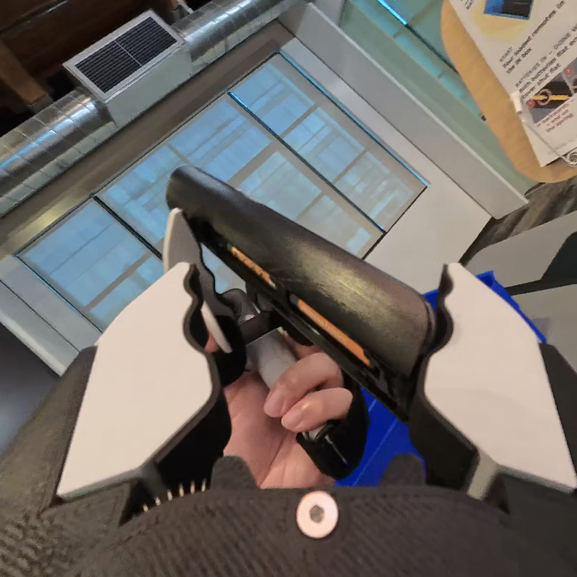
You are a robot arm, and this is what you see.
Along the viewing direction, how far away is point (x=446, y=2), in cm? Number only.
34.3
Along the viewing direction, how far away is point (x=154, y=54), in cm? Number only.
225.6
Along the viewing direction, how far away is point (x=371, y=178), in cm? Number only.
328.1
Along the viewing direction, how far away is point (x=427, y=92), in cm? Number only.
307.6
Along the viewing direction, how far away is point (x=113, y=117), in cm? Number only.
233.4
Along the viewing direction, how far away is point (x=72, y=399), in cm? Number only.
7.8
